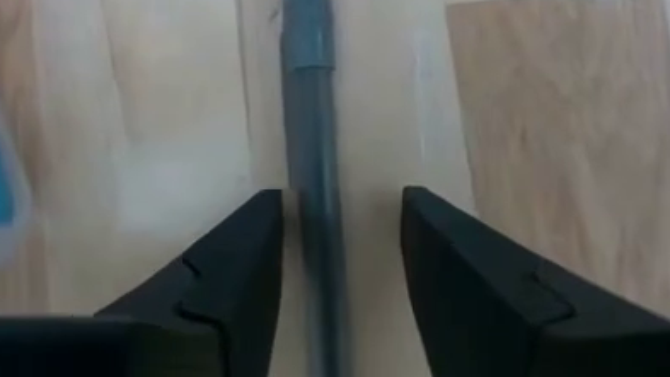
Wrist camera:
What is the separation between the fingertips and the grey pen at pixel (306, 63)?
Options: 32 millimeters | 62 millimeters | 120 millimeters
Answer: 32 millimeters
